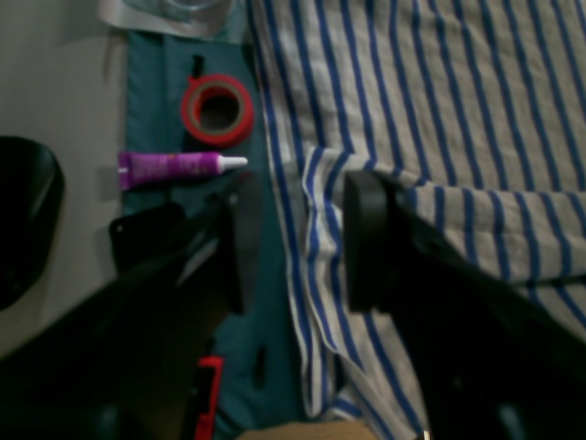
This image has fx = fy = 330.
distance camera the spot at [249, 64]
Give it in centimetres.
Estimated at 24.1 centimetres.
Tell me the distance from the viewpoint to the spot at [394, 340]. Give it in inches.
It's roughly 8.7 inches from the lens.
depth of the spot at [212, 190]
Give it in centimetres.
Maybe 23.6 centimetres.
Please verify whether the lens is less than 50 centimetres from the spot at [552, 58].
Yes
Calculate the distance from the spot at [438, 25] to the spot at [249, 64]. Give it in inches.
Estimated: 5.5 inches.
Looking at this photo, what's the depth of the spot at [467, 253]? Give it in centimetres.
Maybe 21.5 centimetres.
